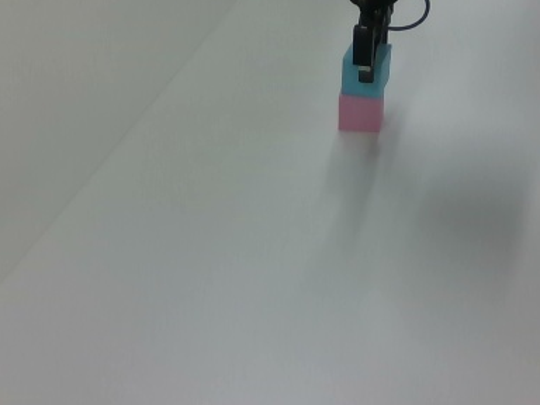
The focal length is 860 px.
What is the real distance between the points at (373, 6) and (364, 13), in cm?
1.7
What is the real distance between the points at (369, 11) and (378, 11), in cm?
1.8
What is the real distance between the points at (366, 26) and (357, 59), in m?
0.051
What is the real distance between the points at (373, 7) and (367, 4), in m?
0.009
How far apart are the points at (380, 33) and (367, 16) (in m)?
0.034
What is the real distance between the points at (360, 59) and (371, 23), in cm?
5.2
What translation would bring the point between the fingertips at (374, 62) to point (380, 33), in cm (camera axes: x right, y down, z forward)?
-0.6, -3.1, -7.6
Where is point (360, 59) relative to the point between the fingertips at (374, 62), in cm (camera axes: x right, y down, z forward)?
-3.4, 0.8, -8.2
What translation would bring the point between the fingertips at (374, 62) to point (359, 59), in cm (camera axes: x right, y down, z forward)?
-3.6, 0.8, -8.1
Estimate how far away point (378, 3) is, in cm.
117.3
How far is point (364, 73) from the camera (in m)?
1.234
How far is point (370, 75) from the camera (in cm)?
123.3
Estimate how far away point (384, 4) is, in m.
1.176
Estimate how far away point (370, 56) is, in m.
1.191
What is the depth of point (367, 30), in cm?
117.0
